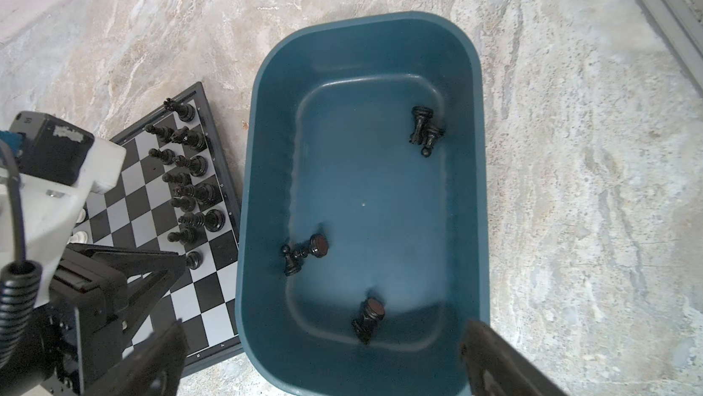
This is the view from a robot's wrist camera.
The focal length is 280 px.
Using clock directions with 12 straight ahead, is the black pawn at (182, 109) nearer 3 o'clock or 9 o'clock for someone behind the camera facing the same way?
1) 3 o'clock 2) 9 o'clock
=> 2)
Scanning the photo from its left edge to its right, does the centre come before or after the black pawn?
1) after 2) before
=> 1)
